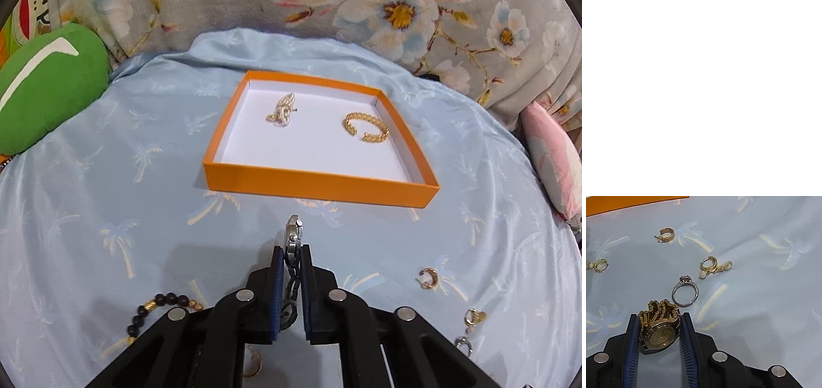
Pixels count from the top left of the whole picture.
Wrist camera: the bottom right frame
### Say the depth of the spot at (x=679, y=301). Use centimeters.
14.7 centimeters

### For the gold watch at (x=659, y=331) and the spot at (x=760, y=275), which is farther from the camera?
the spot at (x=760, y=275)

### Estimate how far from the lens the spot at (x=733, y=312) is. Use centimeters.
13.7 centimeters

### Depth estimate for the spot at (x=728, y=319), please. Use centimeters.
13.5 centimeters

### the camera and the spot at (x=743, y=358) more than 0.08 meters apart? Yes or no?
yes

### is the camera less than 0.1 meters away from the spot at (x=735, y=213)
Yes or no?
no

